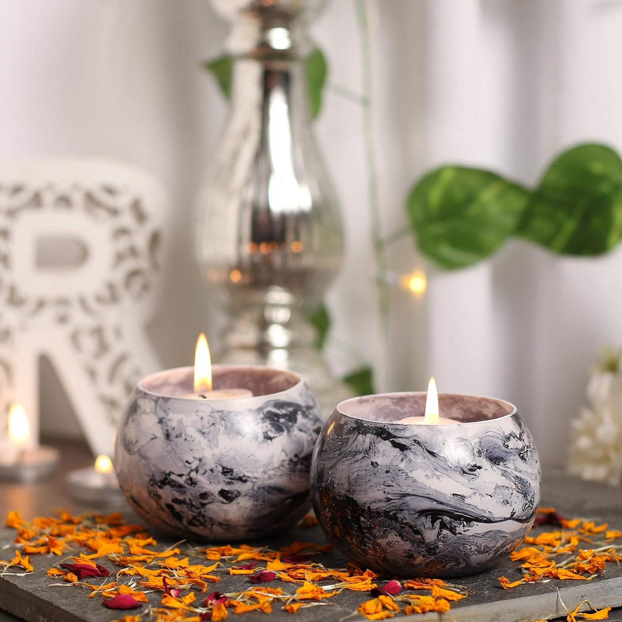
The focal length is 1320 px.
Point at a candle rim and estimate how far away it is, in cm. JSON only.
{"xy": [423, 395], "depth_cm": 59.2}
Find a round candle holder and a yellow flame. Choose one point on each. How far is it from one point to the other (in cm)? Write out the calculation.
Round candle holder: at (426, 484), depth ≈ 51.8 cm
Yellow flame: at (202, 366), depth ≈ 61.5 cm
Gap in the image plane ≈ 10.5 cm
Depth gap = 61.5 - 51.8 = 9.7 cm
Total distance = √(gap in the image plane² + depth gap²) = √(10.5² + 9.7²) = 14.3 cm
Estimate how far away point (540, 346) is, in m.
0.817
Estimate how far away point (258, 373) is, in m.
0.639
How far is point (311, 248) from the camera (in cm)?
81.6
